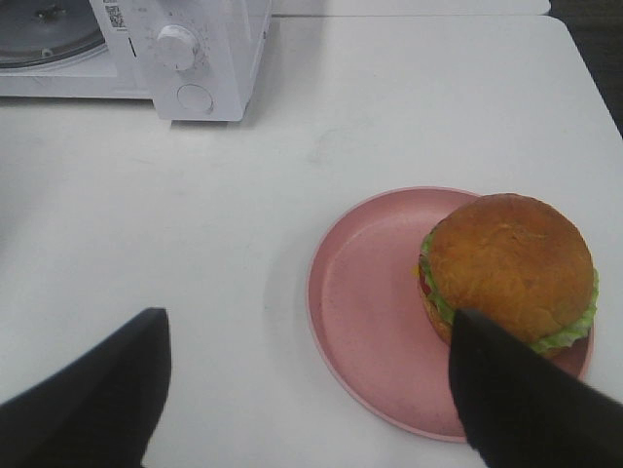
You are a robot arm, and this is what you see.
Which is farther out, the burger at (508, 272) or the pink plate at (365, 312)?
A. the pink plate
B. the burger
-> A
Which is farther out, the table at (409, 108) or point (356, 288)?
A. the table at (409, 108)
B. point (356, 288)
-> A
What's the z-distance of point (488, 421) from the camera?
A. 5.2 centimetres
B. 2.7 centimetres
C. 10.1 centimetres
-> C
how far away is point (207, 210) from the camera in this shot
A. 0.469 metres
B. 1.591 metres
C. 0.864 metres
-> A
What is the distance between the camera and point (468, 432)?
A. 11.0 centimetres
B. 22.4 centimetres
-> A
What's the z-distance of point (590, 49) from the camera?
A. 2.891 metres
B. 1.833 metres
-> B
